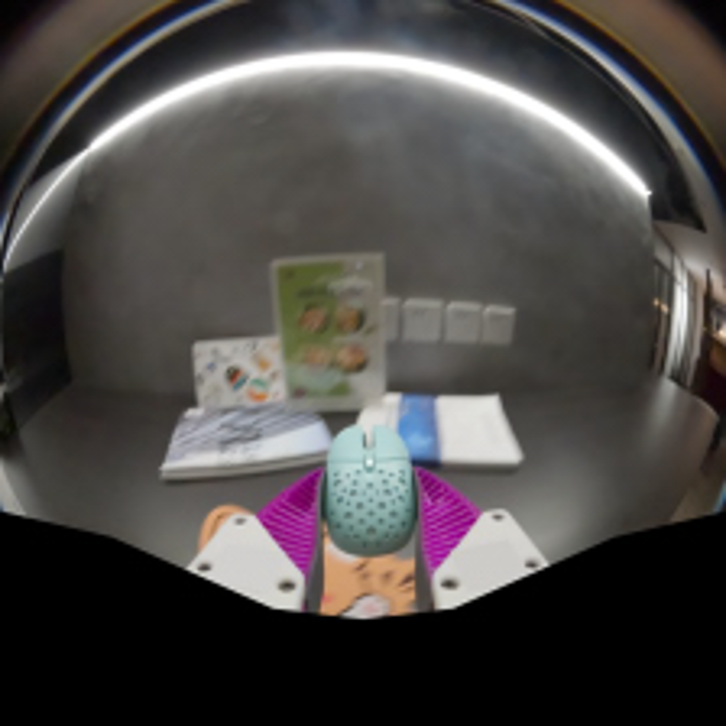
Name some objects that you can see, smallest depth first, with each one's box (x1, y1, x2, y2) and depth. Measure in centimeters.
- orange patterned mouse pad: [198, 506, 415, 619]; 22.6 cm
- blue and white towel: [360, 392, 525, 467]; 50.3 cm
- green menu sign: [272, 253, 386, 412]; 53.3 cm
- white patterned card: [191, 337, 285, 408]; 59.6 cm
- white wall socket: [382, 298, 402, 340]; 61.5 cm
- white wall socket: [402, 298, 444, 344]; 62.7 cm
- white wall socket: [444, 301, 483, 344]; 63.7 cm
- white wall socket: [483, 305, 515, 347]; 64.3 cm

